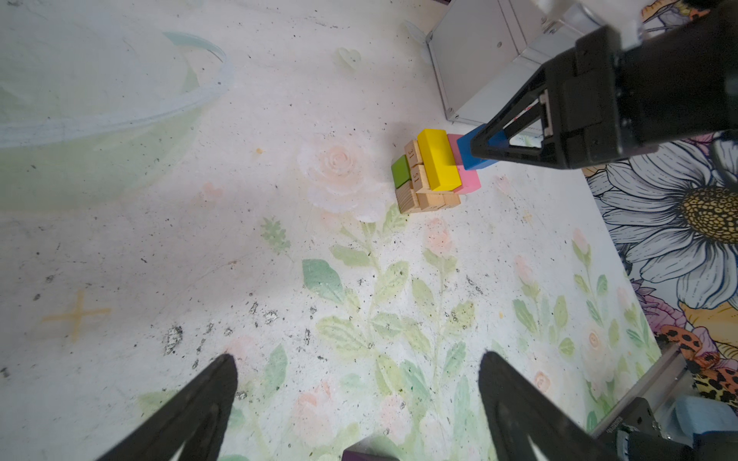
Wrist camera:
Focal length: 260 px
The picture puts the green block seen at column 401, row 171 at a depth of 313 mm.
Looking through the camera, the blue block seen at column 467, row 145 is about 241 mm away.
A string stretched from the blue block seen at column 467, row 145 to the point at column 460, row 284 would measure 165 mm.
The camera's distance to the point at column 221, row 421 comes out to 84 mm.
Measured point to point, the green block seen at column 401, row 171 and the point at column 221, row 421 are 274 mm apart.
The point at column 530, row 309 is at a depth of 365 mm.
